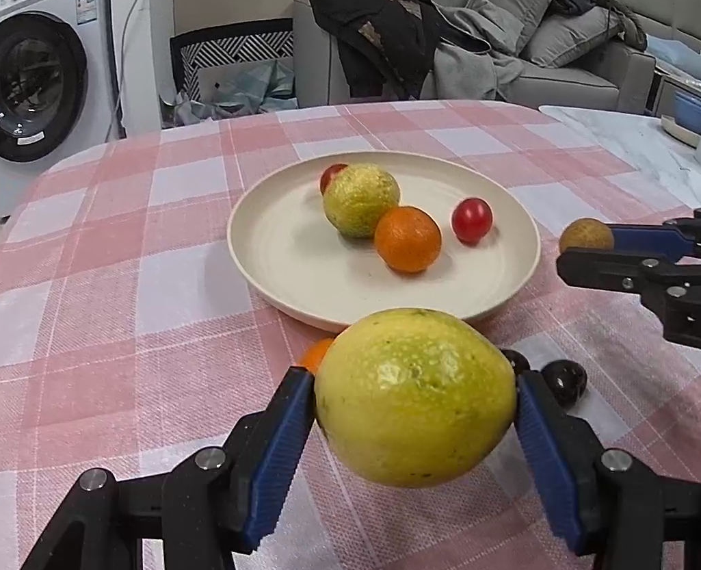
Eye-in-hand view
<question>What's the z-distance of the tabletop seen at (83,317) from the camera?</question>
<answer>0.225 metres</answer>
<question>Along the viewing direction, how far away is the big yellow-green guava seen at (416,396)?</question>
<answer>0.091 metres</answer>
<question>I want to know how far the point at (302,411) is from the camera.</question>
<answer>0.106 metres</answer>
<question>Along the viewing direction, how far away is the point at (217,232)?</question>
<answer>0.292 metres</answer>
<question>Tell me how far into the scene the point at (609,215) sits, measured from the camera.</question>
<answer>0.319 metres</answer>
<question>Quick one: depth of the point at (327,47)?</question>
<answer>1.032 metres</answer>
